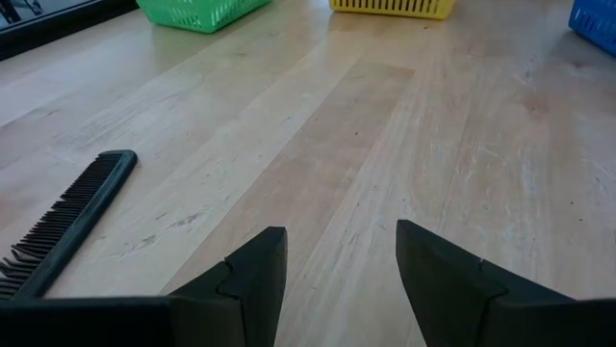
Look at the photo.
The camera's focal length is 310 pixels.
<question>Please say if the black comb is on the left or right of the tool.</question>
<answer>left</answer>
<question>how far do the fingers have to go forward to get to the black comb
I need it in centimeters. Just the number.</question>
<answer>2.2</answer>
<question>How much up or down, in end-effector terms, separates the jaws' aim from the black comb? I need it in centimeters.</question>
<answer>down by 2.2</answer>
